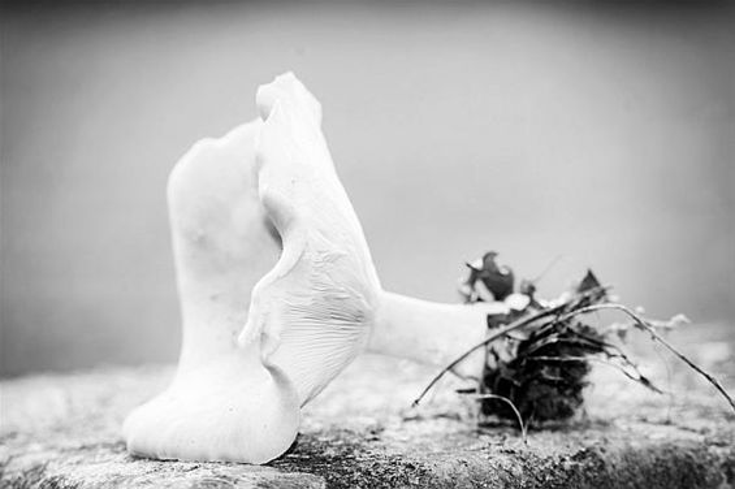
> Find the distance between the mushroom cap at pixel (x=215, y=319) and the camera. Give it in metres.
about 0.309 m
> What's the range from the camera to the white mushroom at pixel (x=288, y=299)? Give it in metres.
about 0.273 m
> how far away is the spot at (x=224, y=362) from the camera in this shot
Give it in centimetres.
about 30.2 cm
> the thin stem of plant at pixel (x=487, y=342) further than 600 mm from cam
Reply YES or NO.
NO
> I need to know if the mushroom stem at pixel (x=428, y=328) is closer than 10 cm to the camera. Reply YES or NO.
NO
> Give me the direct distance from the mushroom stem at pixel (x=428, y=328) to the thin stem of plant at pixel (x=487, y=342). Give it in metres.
about 0.014 m
